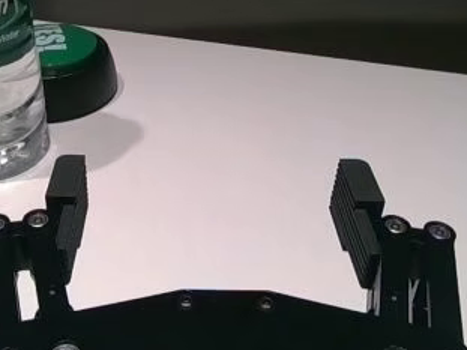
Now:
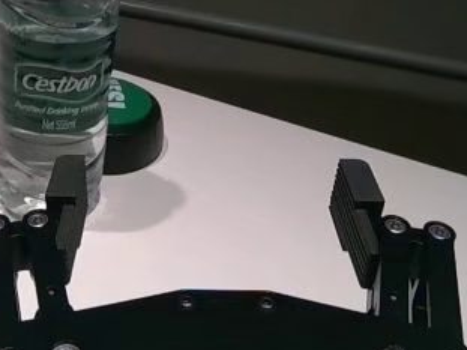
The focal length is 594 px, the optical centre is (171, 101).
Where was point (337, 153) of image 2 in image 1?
[301, 72]
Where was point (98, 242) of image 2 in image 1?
hidden
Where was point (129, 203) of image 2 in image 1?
[82, 147]
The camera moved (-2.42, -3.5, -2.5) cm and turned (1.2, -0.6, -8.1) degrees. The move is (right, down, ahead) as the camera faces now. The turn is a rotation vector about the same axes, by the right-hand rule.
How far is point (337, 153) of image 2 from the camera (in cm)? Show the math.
In image 1: (301, 72)
Lens distortion: small
With the camera's turn undone = (301, 72) rotated by (-1.2, 0.6, 8.1) degrees = (309, 103)
Shift in y = 103 − 153 = -50 px
Pixels from centre = 103 − 101 = 2 px
Depth = (focal length × move down − pixels from centre × move ahead) ÷ shift = (594 × (-3.5) − 2 × (-2.5)) ÷ (-50) = (-2079 − (-5)) ÷ (-50) = -2074 ÷ (-50) = 41.5 cm
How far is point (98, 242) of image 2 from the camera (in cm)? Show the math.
In image 1: hidden, so can't triangulate
Depth ≈ 31.8 cm
